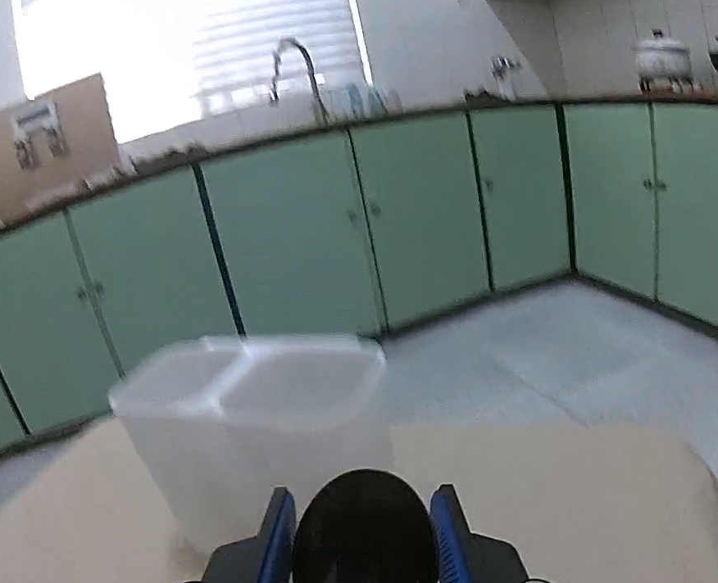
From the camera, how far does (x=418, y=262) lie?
1.77 meters

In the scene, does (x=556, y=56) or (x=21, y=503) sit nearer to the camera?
(x=21, y=503)

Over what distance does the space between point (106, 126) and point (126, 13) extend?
2.070 ft

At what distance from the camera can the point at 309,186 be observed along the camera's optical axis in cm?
158.0

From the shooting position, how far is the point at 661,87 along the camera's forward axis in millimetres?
1535

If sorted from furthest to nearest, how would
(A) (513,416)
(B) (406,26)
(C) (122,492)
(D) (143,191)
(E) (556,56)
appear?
1. (E) (556,56)
2. (B) (406,26)
3. (D) (143,191)
4. (A) (513,416)
5. (C) (122,492)

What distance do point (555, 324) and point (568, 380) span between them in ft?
1.27

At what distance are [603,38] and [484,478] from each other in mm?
2505

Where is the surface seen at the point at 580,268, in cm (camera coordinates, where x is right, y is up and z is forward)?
(93.8, 11.9, 200.2)

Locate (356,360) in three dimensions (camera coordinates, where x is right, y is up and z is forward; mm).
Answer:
(-1, -36, 258)

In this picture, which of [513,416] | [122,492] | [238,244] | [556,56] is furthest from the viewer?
[556,56]

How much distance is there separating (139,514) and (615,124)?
182.1cm

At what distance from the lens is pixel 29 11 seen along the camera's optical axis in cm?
156.3

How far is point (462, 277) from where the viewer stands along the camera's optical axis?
1.85m

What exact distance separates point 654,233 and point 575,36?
4.408 ft

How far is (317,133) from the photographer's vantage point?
5.083ft

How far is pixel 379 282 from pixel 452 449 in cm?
138.3

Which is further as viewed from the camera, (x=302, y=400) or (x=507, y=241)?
(x=507, y=241)

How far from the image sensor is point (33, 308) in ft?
4.56

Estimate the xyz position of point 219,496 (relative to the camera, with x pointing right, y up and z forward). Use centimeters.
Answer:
(-7.7, -11.0, 25.1)

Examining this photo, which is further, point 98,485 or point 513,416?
point 513,416

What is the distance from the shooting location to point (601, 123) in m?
1.63

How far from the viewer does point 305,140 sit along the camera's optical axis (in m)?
1.54
